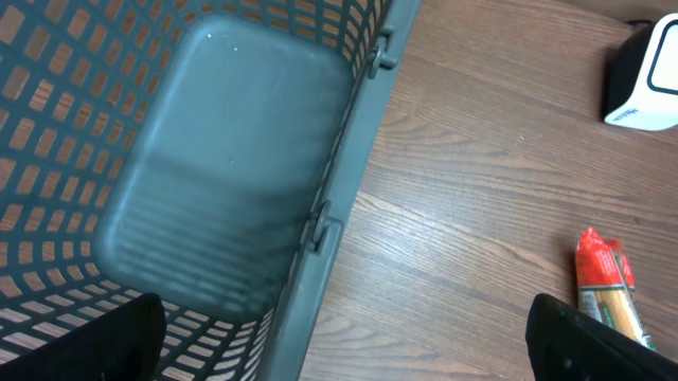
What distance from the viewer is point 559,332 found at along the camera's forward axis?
79mm

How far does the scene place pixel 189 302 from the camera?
0.403 m

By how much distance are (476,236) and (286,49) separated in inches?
13.73

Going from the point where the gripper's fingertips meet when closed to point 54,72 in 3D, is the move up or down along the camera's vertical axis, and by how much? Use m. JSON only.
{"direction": "up", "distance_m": 0.138}

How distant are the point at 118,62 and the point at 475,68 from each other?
1.454 feet

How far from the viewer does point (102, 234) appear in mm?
403

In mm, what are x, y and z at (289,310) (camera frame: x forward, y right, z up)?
(160, -24, -55)

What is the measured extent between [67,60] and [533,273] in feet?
1.846

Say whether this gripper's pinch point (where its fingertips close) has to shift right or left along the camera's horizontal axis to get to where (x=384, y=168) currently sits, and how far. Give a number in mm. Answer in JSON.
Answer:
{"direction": "right", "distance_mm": 58}

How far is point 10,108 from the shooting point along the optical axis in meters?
0.270

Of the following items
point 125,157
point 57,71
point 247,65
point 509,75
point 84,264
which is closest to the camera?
point 57,71

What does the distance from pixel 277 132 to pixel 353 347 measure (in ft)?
0.934

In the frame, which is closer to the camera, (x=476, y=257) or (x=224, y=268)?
(x=224, y=268)

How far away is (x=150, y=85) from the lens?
40.9cm

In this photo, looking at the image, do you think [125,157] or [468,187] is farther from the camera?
[468,187]

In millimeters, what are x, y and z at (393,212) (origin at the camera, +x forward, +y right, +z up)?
(451, 69, -26)

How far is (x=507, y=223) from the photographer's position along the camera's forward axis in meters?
0.455

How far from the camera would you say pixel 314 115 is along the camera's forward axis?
0.438 metres

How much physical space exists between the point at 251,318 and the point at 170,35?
352 mm

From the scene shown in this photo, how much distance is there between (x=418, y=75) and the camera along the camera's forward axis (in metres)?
0.479

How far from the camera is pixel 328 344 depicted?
42.5 centimetres

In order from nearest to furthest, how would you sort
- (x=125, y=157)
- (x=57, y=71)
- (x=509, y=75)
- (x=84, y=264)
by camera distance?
(x=57, y=71) → (x=84, y=264) → (x=125, y=157) → (x=509, y=75)

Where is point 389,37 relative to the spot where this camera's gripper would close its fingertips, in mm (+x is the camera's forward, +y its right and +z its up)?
(86, 26, 115)

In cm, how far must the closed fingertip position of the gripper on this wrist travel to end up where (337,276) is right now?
34.9

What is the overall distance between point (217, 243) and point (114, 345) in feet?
1.174

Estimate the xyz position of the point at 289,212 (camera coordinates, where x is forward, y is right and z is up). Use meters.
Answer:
(0.422, -0.063, -0.025)

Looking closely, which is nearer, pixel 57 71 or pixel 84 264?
pixel 57 71
